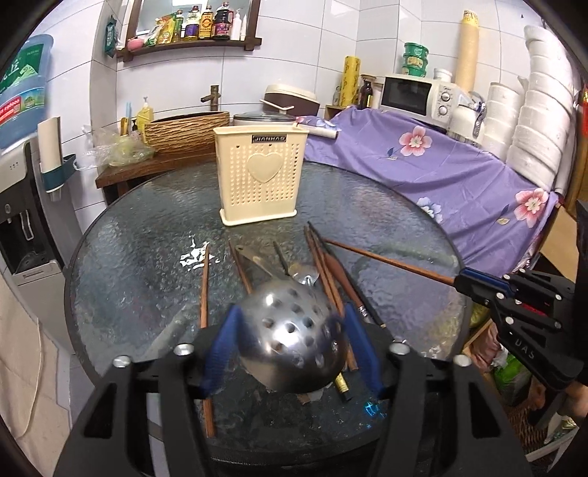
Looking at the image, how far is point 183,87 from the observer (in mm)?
867

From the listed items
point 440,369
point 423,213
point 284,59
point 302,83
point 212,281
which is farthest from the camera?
point 302,83

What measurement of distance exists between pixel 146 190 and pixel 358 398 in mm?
609

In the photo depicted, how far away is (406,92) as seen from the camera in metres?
0.86

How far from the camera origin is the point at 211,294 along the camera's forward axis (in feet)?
0.83

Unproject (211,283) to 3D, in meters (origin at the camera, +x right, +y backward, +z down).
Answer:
(-0.103, -0.266, 0.045)

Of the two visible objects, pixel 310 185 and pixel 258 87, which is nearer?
pixel 310 185

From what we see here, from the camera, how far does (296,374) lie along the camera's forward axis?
0.330ft

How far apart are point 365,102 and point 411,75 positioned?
0.34m

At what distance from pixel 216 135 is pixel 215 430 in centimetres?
34.9

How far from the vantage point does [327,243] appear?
356 mm

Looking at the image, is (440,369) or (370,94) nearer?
(440,369)

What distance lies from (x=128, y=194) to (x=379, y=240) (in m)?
0.60

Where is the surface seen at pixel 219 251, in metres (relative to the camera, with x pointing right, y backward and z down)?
(-0.109, -0.318, 0.005)

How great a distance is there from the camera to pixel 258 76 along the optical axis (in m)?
1.01

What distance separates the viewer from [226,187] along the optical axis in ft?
1.08

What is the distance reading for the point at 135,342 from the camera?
0.18 m
